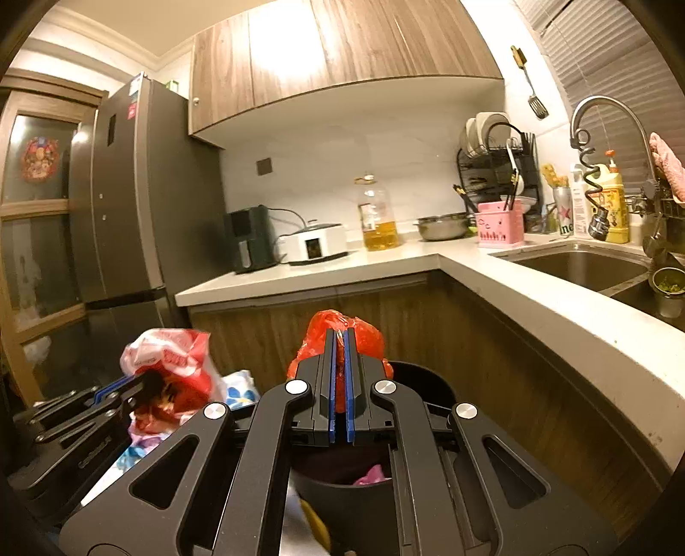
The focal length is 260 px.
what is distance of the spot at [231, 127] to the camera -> Somewhere near 41.6 inches.
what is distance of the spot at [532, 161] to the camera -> Somewhere near 31.3 inches.
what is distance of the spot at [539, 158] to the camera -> Somewhere near 30.3 inches.
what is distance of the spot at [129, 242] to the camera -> Somewhere near 29.3 inches.
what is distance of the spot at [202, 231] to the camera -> Somewhere near 44.7 inches.
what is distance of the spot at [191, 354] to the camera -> Somewhere near 5.9 inches.
